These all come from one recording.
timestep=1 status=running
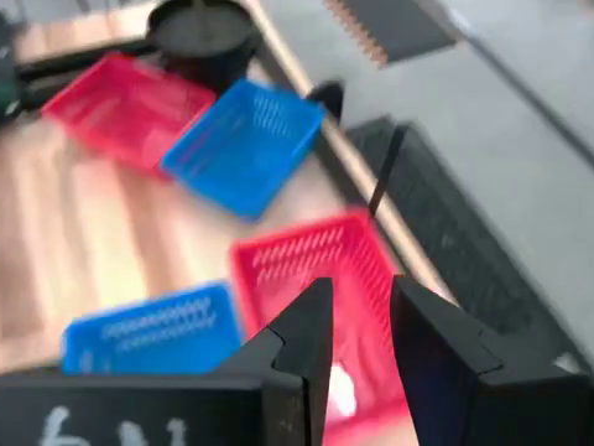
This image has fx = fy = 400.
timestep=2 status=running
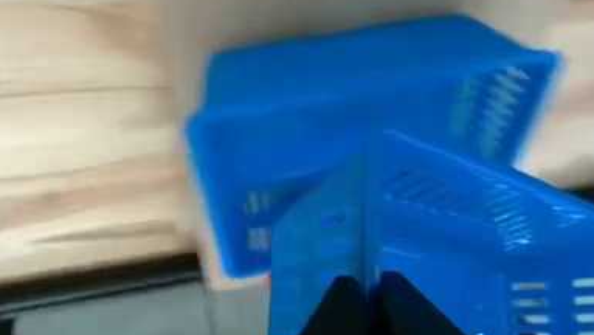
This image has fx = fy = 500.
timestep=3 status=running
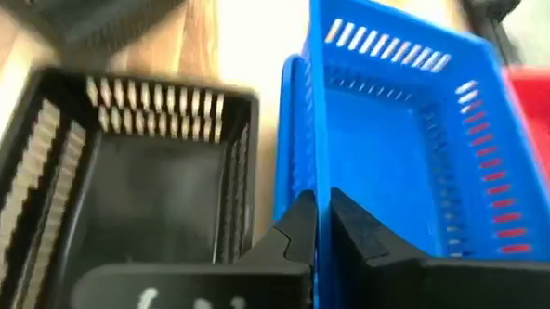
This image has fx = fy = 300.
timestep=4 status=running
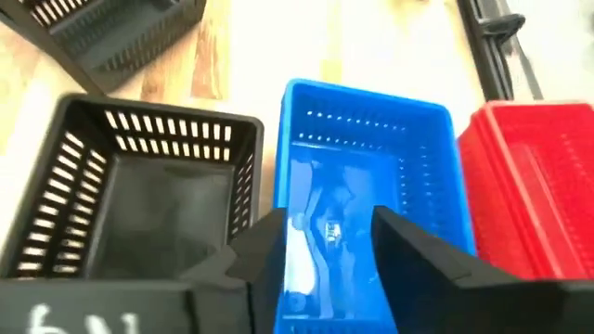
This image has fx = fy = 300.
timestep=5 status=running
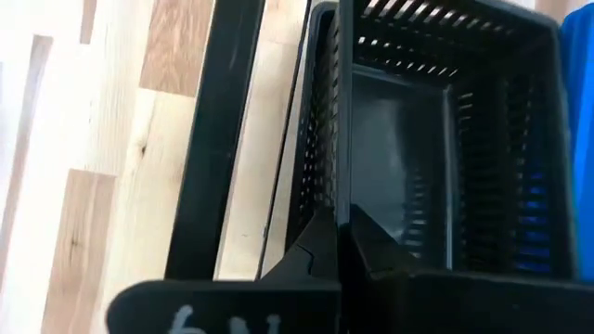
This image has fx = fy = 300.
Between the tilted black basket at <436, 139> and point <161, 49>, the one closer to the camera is the tilted black basket at <436, 139>.
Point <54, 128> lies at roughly 0.238m from the camera.
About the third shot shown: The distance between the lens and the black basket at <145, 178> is 0.212m.
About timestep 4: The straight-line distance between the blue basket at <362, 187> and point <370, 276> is 0.074m.
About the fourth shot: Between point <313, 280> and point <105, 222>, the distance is 0.156m.
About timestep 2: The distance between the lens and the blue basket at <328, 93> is 0.196m.
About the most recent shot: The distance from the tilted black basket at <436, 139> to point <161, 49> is 0.219m.
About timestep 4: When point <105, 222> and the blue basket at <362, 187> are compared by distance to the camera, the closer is point <105, 222>.
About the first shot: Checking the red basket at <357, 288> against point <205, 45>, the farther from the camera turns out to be point <205, 45>.
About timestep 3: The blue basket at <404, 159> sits 0.198m from the camera.
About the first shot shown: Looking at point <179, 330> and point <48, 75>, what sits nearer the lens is point <179, 330>.
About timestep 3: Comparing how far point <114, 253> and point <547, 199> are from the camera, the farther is point <114, 253>.
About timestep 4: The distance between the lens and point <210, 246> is 0.217m.
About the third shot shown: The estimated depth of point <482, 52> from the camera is 0.174m.
